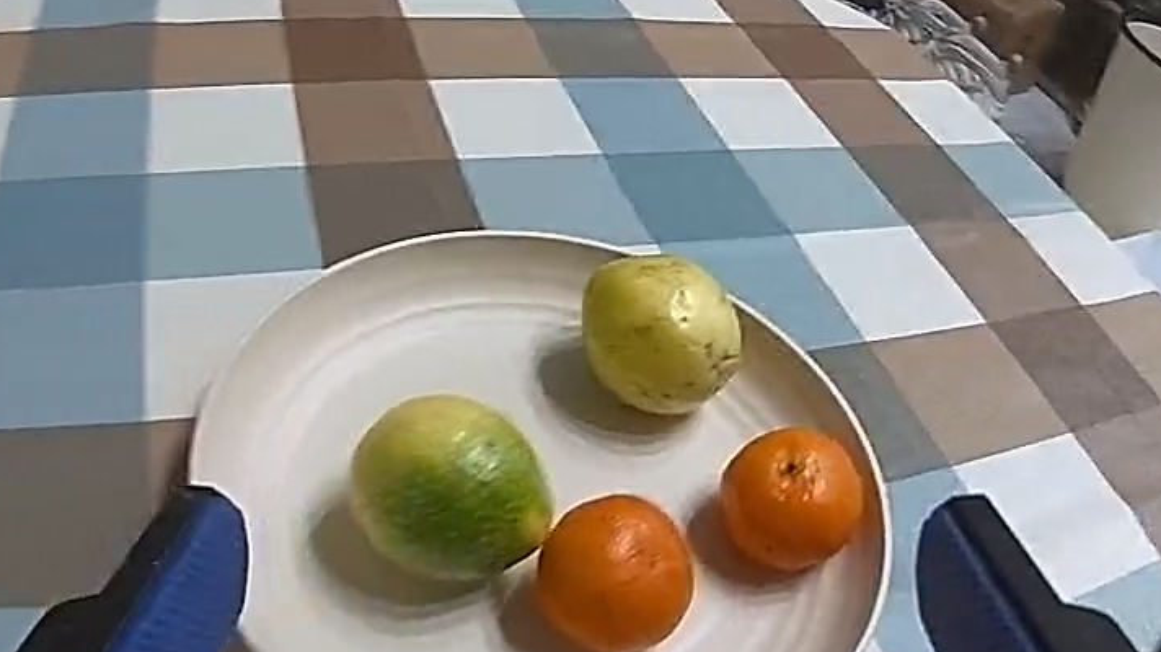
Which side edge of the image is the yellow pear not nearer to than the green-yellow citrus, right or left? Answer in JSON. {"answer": "left"}
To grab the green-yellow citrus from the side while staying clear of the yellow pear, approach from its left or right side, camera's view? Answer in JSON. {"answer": "left"}
